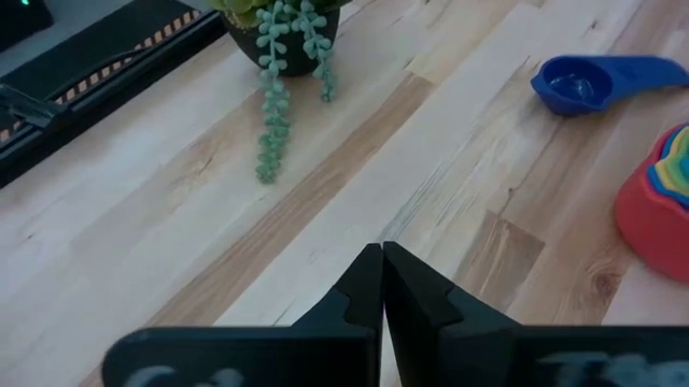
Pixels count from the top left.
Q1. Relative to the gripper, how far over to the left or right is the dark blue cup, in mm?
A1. Right: 181mm

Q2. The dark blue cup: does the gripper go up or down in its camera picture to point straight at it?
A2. Up

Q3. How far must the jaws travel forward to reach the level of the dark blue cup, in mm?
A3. 177mm

